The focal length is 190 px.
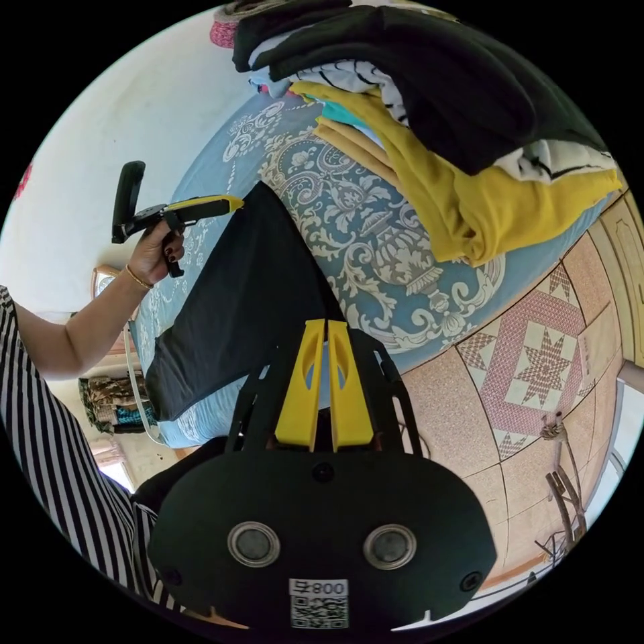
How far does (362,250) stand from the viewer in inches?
6.99

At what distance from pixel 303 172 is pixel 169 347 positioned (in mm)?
515

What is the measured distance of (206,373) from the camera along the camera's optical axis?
0.323 m

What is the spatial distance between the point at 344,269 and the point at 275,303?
0.324ft

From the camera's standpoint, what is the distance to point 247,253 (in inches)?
10.17

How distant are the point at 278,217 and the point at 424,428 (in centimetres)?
76.1

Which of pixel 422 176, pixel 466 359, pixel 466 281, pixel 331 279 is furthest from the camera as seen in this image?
pixel 466 359

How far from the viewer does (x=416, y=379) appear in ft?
1.939

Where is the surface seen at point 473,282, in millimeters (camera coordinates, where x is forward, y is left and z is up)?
(131, -131, 39)

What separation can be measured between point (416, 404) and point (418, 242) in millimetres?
614

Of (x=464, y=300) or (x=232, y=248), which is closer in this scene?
(x=464, y=300)

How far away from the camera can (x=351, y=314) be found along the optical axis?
0.610ft

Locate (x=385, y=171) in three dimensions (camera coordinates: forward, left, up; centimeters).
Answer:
(14.5, -6.3, 15.7)

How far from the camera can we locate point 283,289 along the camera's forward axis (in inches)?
8.92

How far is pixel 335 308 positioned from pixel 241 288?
0.516 feet

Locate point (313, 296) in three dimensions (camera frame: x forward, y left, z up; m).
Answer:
(0.207, 0.011, 0.035)

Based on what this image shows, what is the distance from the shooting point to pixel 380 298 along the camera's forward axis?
17.1cm

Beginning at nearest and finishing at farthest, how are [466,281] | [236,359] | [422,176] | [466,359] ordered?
[422,176]
[466,281]
[236,359]
[466,359]

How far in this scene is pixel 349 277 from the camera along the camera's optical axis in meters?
0.186

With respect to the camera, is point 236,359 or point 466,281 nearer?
point 466,281

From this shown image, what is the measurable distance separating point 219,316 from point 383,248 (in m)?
0.273

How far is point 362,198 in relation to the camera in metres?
0.174

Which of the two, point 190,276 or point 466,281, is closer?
point 466,281
